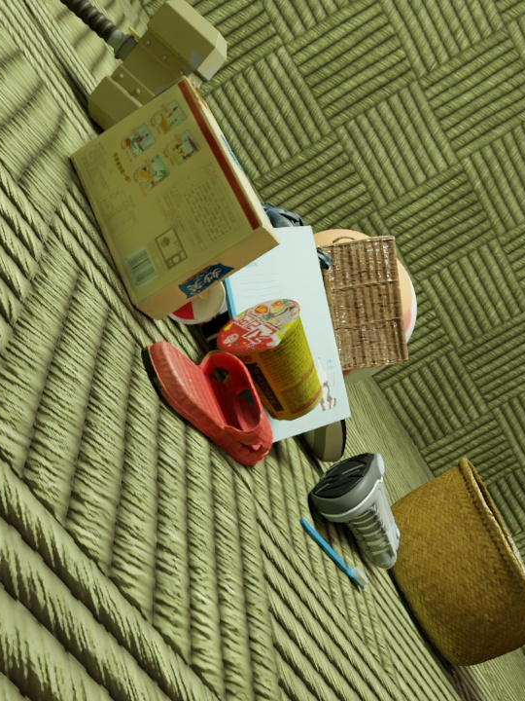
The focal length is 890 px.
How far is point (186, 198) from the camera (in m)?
0.89
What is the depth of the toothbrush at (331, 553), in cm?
108.4
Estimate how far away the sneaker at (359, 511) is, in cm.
121.5
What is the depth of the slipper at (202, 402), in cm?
89.9
